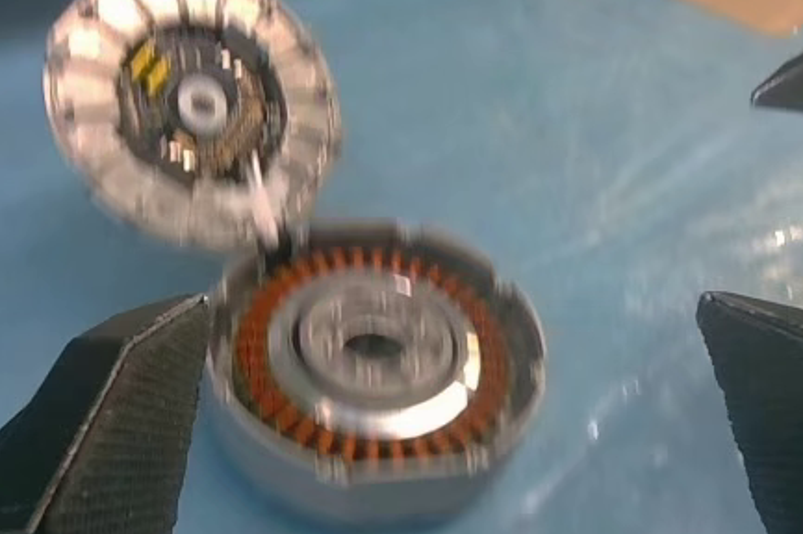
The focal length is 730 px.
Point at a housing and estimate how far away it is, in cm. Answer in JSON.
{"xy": [375, 369], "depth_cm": 18.7}
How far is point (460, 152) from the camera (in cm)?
32.1
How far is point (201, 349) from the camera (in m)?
0.103
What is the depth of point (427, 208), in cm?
28.8
